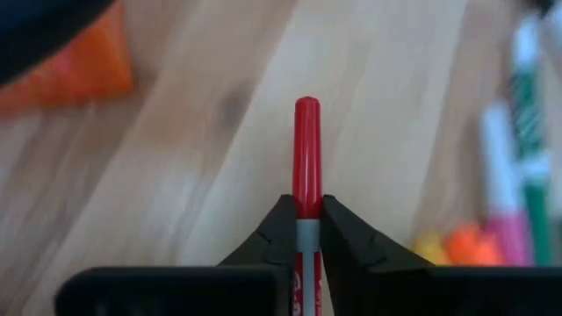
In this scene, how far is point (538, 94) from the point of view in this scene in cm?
14.7

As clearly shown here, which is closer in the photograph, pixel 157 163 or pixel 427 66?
pixel 157 163

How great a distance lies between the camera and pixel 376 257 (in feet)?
0.203

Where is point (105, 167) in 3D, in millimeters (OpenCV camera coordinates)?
(-75, 3, 120)

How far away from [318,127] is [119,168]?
0.085 m

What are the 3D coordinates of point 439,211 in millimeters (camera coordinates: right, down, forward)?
(72, 23, 130)

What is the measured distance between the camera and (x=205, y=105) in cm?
13.1

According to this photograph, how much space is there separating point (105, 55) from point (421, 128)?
141mm

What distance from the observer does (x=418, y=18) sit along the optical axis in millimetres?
157

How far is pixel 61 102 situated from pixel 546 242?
21.4cm

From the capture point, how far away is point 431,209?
13.0cm

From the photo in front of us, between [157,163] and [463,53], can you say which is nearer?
[157,163]

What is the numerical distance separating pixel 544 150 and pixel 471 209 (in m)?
0.048

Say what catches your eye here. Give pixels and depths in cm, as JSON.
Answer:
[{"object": "red marker", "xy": [306, 149], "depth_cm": 10.0}]

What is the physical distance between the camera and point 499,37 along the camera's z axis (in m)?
0.159

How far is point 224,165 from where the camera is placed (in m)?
0.125

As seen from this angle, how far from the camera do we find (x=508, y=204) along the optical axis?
0.121m
